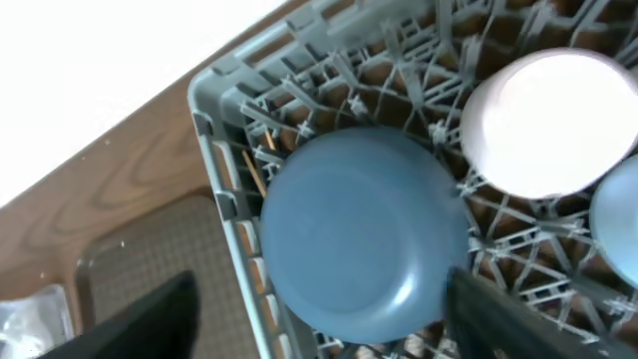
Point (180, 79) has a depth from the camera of 49 cm.
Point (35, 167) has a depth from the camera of 56 cm.
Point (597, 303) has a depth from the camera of 27 cm.
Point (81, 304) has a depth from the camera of 51 cm.
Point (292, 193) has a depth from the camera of 29 cm.
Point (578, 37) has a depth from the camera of 30 cm.
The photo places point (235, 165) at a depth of 37 cm.
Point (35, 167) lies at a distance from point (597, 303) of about 79 cm.
